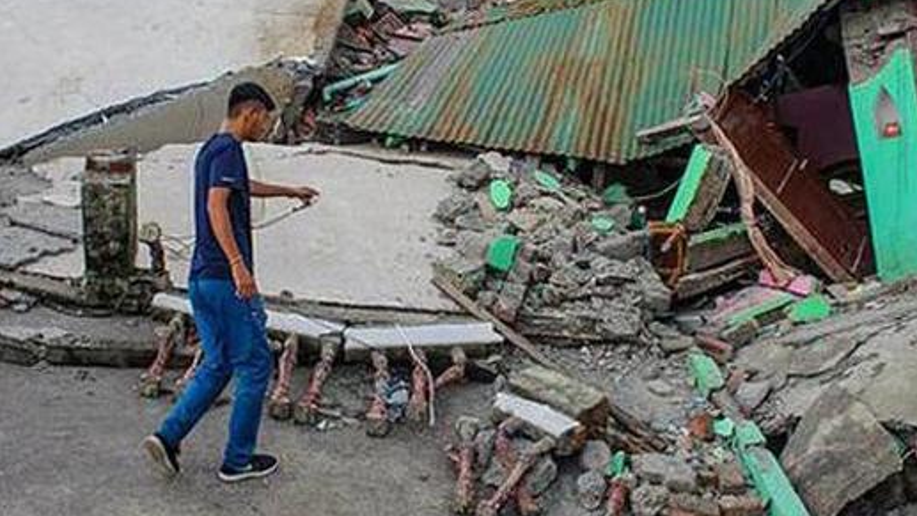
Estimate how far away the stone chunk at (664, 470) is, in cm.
534.0
